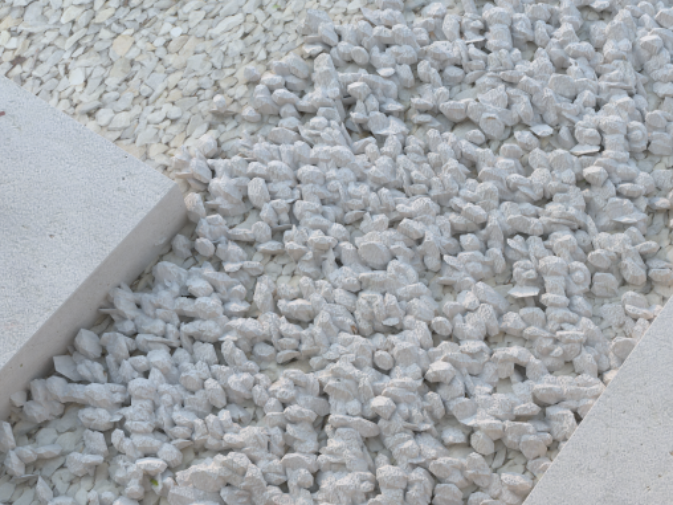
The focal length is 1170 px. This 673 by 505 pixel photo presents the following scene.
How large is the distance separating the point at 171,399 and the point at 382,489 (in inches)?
15.7

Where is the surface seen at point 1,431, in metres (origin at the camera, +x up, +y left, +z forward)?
(-0.30, 0.56, 2.02)

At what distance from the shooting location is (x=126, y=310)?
6.99ft

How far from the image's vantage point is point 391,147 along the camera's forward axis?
2.27 meters

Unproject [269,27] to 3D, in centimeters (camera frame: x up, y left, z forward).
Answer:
(44, 13, 250)

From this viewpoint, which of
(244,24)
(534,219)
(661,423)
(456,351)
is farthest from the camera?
(244,24)

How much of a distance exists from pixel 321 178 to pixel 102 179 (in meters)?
0.39

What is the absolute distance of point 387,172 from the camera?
88.1 inches

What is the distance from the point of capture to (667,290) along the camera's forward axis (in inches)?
82.3

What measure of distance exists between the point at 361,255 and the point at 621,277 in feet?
1.56

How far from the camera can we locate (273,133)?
2.31 m

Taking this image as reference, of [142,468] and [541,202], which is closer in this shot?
[142,468]

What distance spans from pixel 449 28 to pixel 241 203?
55cm

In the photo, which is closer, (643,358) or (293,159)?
(643,358)

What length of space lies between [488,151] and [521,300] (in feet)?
1.00

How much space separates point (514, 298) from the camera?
2.11 meters

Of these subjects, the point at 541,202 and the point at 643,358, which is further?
the point at 541,202

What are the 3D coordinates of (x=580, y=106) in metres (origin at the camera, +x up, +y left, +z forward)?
(0.28, -0.47, 2.29)

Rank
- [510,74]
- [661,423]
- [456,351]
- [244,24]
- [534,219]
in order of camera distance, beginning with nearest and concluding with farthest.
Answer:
[661,423], [456,351], [534,219], [510,74], [244,24]

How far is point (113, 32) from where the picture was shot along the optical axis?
252 cm

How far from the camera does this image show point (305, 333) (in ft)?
6.80

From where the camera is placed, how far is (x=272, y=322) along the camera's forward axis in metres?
2.09

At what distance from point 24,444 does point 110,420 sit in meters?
0.16
